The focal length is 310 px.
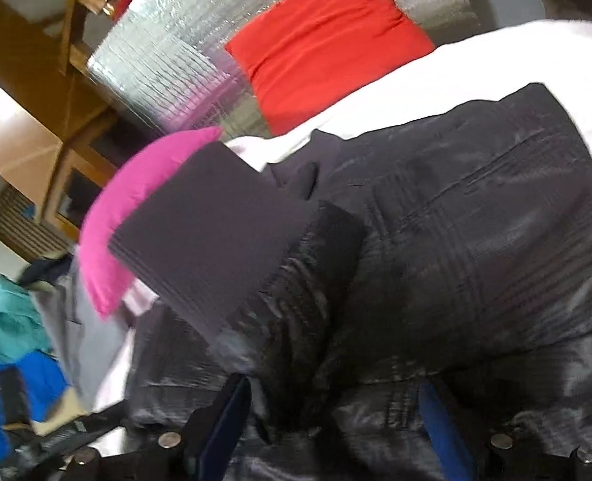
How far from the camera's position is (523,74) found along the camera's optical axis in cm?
23.9

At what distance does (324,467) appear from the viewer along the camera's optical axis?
0.411 feet

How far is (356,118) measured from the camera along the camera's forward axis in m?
0.416

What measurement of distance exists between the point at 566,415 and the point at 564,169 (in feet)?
0.374

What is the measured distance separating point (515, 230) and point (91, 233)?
0.645m

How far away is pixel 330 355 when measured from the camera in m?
0.159

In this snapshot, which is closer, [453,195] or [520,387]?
[520,387]

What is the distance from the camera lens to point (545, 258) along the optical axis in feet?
0.334

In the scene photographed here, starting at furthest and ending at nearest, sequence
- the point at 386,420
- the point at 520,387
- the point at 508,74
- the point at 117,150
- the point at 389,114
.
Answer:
1. the point at 117,150
2. the point at 389,114
3. the point at 508,74
4. the point at 386,420
5. the point at 520,387

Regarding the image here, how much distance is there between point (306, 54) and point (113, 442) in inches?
32.04

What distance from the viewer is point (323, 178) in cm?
31.6

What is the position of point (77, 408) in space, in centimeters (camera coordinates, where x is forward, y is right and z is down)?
(57.8, -59.2, 39.2)

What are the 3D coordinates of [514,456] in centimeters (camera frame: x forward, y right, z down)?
(4.7, 5.1, 4.9)

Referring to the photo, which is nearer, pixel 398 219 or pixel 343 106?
pixel 398 219

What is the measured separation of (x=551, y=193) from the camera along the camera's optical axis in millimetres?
107

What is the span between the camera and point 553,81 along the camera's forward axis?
0.661 feet

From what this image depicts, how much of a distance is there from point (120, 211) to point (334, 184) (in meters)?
0.399
